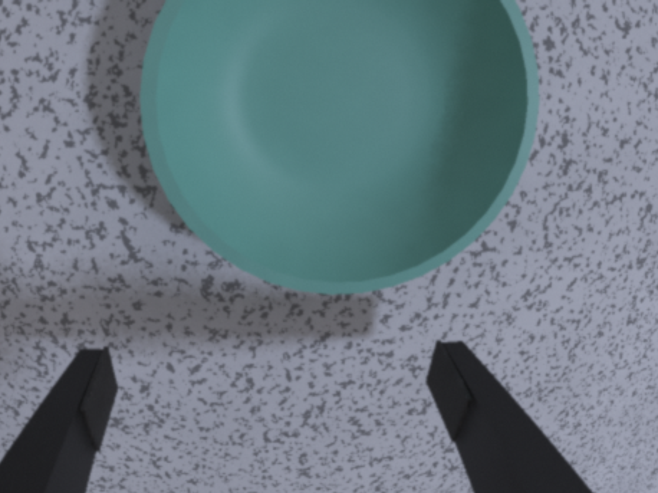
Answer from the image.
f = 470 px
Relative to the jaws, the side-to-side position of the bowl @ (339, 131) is 1.5 centimetres to the right.
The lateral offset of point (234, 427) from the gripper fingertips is 1.2 centimetres to the left.
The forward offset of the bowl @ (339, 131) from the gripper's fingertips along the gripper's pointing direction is 1.6 centimetres.
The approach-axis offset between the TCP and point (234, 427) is 2.0 centimetres.
